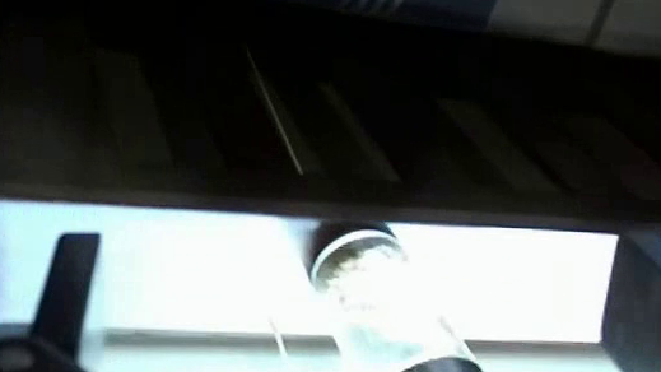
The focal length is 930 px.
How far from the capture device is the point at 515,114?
1.976 ft

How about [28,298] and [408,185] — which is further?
[408,185]

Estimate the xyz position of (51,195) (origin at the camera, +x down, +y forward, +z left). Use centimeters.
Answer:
(0.4, 35.0, 10.8)

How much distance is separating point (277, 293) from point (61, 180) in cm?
11.2

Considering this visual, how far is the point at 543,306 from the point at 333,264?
5.16 inches

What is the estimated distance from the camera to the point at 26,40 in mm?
476

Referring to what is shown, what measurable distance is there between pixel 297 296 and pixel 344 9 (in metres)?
0.246

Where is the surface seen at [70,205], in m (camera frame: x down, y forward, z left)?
(0.008, 0.354, 0.101)

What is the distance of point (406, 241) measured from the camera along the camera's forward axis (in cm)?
41.6

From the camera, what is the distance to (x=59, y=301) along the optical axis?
0.128m

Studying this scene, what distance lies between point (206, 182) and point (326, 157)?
0.273 ft

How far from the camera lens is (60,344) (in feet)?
0.397

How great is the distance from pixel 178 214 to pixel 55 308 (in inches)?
9.78

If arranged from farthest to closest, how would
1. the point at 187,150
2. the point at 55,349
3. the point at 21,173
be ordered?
1. the point at 187,150
2. the point at 21,173
3. the point at 55,349

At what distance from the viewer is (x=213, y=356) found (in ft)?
1.593

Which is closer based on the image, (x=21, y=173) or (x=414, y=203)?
(x=21, y=173)

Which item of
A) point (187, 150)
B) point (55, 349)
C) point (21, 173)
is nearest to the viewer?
point (55, 349)

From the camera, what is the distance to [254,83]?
518 millimetres

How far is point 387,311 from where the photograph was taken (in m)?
0.367

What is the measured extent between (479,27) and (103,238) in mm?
356

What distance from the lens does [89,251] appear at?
14.5 centimetres

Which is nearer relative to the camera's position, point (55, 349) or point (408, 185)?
point (55, 349)

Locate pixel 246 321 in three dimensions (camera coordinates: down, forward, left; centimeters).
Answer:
(6.1, 42.1, 3.8)
